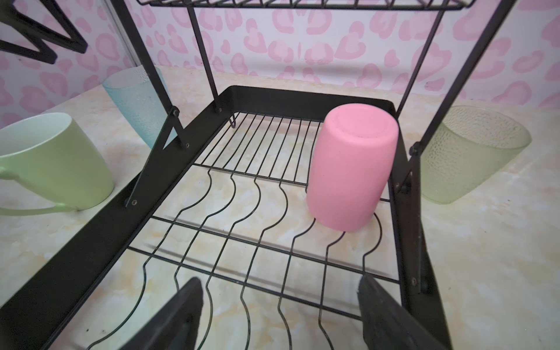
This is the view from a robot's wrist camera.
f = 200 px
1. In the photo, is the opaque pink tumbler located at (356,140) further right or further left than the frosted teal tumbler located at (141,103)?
right
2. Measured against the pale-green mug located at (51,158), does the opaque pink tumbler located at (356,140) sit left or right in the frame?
right
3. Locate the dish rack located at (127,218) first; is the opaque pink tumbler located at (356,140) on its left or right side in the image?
right
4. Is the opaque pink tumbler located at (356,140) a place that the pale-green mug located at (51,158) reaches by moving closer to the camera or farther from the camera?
closer
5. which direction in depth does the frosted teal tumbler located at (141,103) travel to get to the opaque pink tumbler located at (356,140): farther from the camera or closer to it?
closer
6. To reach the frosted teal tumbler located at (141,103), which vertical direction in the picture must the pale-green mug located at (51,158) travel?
up
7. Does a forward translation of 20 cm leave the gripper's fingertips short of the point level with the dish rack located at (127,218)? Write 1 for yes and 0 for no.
0
